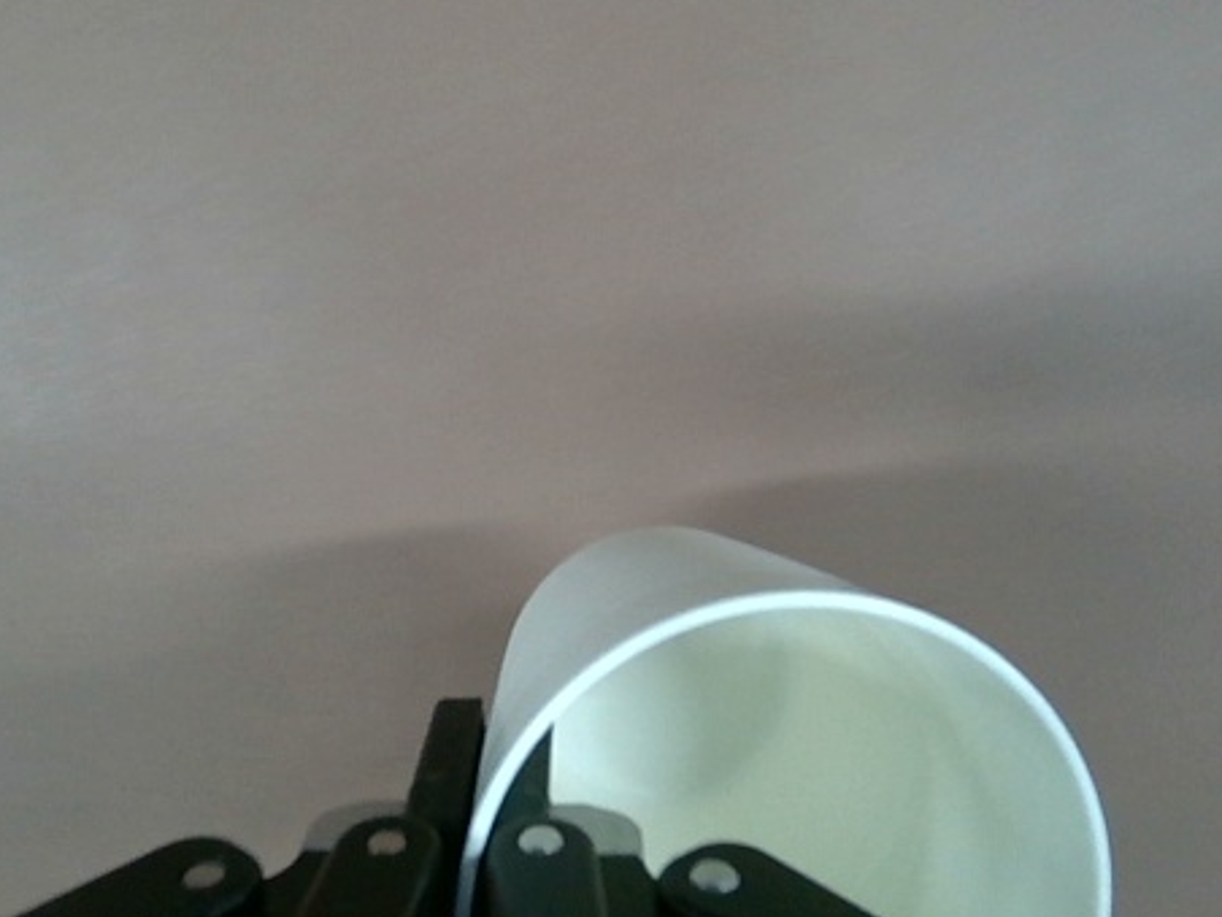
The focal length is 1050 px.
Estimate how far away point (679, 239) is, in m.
0.257
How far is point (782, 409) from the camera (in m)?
0.261
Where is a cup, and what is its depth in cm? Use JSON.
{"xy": [728, 696], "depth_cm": 20.2}
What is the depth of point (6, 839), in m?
0.260
